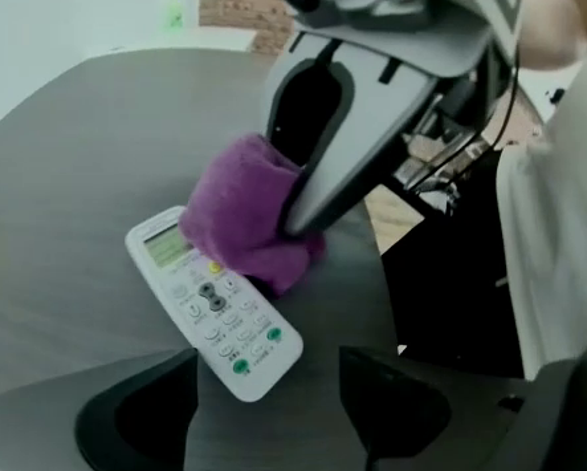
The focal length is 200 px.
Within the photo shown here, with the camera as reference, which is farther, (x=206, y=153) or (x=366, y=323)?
(x=206, y=153)

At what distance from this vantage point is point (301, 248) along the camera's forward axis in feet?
0.432

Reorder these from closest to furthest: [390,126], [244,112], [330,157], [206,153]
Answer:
1. [390,126]
2. [330,157]
3. [206,153]
4. [244,112]

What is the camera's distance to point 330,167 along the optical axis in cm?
10.3

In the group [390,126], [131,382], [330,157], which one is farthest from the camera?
[330,157]

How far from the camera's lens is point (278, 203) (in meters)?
0.112

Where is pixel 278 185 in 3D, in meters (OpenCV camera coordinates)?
(-0.008, -0.028, 0.110)

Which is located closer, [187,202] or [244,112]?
[187,202]

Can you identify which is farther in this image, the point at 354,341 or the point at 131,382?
the point at 354,341

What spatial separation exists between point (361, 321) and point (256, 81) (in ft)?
1.531

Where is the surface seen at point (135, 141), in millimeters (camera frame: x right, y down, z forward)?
(-184, -119, 187)

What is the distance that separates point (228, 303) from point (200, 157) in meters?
0.167

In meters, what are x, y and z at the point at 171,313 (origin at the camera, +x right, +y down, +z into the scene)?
(-0.066, 0.043, 0.092)

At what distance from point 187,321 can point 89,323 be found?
81 mm

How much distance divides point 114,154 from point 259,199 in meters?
0.205

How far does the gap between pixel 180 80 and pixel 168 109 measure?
0.144 metres

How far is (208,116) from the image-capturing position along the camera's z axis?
24.7 cm

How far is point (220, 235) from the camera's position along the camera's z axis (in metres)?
0.108

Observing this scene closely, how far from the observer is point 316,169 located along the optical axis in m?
0.107

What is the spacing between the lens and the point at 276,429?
92 millimetres

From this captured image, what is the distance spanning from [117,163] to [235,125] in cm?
15.5

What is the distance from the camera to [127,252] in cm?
12.1

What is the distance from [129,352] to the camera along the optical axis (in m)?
0.088
